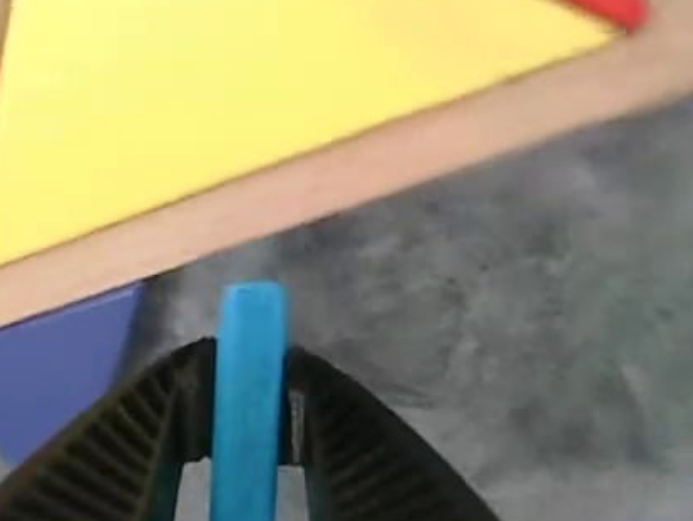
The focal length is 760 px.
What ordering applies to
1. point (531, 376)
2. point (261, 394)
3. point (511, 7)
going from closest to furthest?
point (511, 7) < point (261, 394) < point (531, 376)

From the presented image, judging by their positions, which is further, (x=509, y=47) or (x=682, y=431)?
(x=682, y=431)

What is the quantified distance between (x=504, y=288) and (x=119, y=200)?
63mm

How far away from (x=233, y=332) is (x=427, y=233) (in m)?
0.034

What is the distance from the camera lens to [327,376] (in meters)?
0.119

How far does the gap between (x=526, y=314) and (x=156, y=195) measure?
0.064 metres

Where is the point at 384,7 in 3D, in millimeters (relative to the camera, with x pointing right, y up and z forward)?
(5, 31, 93)

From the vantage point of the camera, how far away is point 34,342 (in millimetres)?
122

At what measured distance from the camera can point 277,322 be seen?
0.375 ft

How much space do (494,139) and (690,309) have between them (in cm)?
5.0

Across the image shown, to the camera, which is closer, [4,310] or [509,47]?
[509,47]

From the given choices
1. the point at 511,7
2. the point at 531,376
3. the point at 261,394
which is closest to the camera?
the point at 511,7

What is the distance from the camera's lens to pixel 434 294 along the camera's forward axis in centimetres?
12.8

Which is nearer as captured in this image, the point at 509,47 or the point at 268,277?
the point at 509,47

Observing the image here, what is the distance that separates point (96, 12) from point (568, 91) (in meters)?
0.060

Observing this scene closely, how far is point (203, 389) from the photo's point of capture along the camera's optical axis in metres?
0.115

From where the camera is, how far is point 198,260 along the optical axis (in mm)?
125

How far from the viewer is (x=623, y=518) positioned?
0.505 ft

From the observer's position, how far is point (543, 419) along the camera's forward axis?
141mm

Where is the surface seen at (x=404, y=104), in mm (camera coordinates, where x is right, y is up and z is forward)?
(7, 20, 99)

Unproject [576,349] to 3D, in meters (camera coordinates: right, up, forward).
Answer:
(0.038, -0.015, 0.133)

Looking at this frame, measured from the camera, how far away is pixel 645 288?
12.6cm
